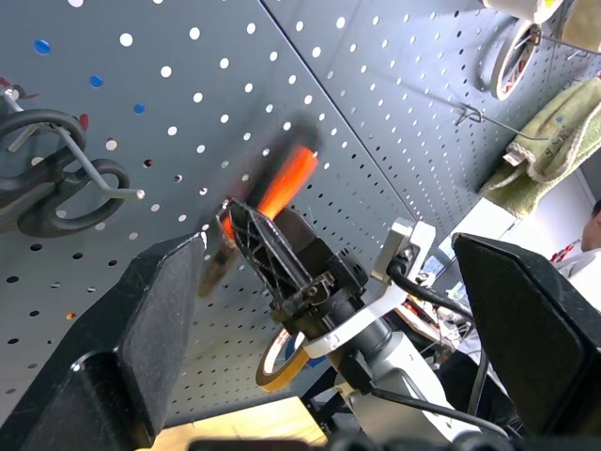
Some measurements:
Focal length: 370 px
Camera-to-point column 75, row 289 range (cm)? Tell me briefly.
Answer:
It's 23.9 cm away.
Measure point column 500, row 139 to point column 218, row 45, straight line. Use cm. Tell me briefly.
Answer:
Straight line: 61.7 cm.
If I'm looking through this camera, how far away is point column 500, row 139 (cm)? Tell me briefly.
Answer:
About 66.1 cm from the camera.
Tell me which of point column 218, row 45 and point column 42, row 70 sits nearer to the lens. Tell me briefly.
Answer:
Point column 42, row 70 is in front.
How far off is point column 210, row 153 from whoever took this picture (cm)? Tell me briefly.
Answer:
The depth is 24.1 cm.
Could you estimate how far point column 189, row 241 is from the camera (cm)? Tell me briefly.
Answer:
Approximately 9.6 cm.
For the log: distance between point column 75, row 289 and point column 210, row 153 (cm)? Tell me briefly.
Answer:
Approximately 12.5 cm.
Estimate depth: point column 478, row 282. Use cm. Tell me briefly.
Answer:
About 9.5 cm from the camera.
